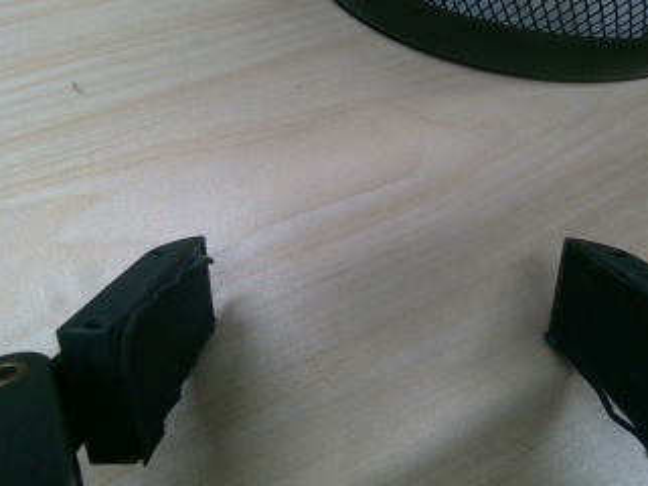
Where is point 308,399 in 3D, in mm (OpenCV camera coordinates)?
(-3, 34, 97)

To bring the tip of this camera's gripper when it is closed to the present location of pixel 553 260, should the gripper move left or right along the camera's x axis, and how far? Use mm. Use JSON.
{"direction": "right", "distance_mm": 43}

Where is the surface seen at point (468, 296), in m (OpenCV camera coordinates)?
(0.035, 0.013, 0.106)

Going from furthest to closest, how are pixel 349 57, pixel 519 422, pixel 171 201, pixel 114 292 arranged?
pixel 349 57 > pixel 171 201 > pixel 519 422 > pixel 114 292

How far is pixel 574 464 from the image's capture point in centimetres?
8.8

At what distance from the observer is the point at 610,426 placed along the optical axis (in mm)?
91

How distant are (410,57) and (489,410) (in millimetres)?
110

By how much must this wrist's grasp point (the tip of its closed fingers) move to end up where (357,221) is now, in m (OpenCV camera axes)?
(-0.007, -0.013, 0.004)

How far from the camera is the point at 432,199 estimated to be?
11.9cm

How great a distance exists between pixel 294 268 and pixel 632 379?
73 mm

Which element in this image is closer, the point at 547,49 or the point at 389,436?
the point at 389,436

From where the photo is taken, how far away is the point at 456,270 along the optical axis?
0.357 feet

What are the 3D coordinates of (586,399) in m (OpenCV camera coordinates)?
(0.058, 0.035, 0.093)

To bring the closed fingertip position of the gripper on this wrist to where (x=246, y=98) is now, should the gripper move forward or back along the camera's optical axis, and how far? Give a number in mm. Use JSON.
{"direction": "forward", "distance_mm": 25}

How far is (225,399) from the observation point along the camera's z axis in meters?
0.097

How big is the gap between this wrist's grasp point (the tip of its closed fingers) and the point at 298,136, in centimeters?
4.8

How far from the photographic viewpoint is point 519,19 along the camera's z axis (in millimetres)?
123

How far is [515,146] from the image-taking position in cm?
12.6

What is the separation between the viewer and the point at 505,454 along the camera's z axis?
89mm

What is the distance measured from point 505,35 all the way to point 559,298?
82mm

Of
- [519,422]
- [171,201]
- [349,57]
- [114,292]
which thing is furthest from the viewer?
[349,57]

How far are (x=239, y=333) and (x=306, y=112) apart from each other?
70 mm

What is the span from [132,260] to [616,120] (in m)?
0.145

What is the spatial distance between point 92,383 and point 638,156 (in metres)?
0.145

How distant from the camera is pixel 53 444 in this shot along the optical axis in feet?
0.165

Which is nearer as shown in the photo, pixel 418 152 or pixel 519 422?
pixel 519 422
